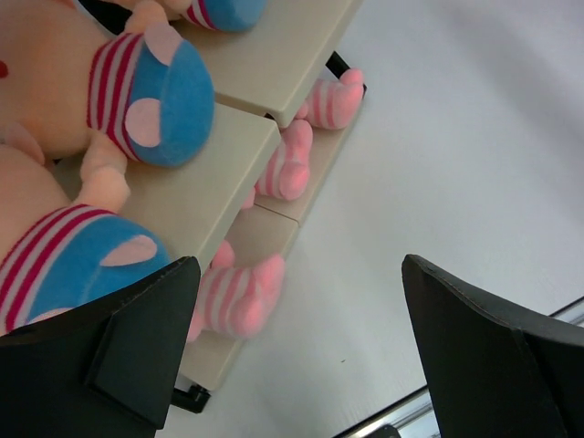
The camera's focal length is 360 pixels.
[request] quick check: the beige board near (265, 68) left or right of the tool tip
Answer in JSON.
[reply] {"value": "left"}
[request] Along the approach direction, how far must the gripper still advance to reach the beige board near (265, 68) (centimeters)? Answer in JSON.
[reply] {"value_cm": 22.4}
